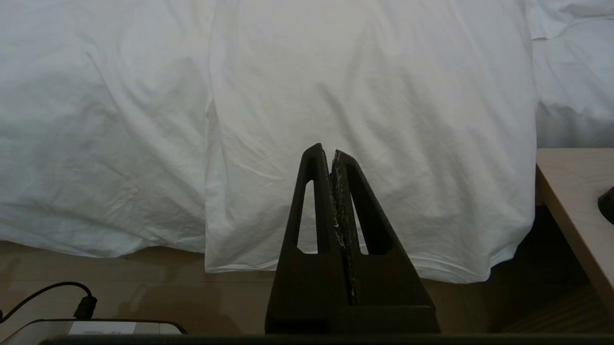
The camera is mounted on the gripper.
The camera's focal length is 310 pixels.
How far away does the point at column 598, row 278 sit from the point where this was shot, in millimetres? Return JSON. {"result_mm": 302}
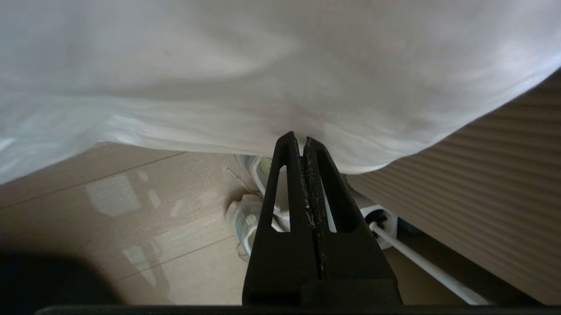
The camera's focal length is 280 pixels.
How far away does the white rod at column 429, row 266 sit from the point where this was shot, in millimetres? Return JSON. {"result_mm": 455}
